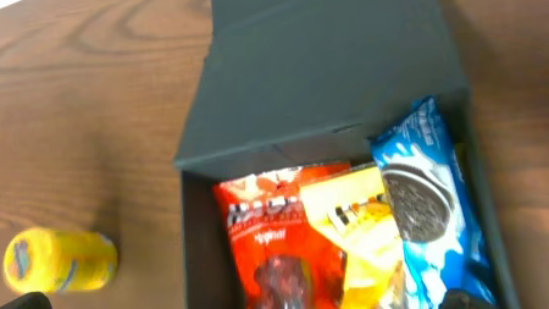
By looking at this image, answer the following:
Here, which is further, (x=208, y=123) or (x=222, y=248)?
(x=222, y=248)

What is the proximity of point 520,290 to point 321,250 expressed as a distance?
0.417 feet

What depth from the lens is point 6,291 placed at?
1.452ft

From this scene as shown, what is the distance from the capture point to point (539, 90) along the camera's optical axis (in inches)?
11.26

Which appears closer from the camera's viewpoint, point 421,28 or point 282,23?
point 421,28

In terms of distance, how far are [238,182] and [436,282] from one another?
0.16m

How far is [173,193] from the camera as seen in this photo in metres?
0.38

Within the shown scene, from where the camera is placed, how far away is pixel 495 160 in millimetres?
285

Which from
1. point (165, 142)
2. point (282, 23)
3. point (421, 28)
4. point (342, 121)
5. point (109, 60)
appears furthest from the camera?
point (109, 60)

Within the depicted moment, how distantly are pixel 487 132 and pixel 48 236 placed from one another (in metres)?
0.36

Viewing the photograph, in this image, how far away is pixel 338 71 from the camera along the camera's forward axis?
28.0 cm

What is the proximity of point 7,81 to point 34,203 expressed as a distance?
0.21 metres

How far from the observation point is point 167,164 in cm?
39.4

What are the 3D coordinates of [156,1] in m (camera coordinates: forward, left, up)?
(0.457, 0.137, 0.177)

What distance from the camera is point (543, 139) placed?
0.911ft

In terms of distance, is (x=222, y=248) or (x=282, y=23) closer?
(x=222, y=248)

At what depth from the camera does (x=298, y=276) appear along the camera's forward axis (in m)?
0.27

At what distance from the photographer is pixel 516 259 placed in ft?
0.87

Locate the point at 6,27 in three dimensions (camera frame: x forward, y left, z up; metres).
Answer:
(0.579, 0.409, 0.195)

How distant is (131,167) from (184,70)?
0.387 ft

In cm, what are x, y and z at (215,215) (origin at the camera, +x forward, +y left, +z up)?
(32.2, 4.9, -5.1)

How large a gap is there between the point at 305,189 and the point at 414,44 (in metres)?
0.12

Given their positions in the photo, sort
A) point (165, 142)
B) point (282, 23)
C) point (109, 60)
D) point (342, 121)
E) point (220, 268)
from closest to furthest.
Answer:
point (342, 121) < point (220, 268) < point (282, 23) < point (165, 142) < point (109, 60)
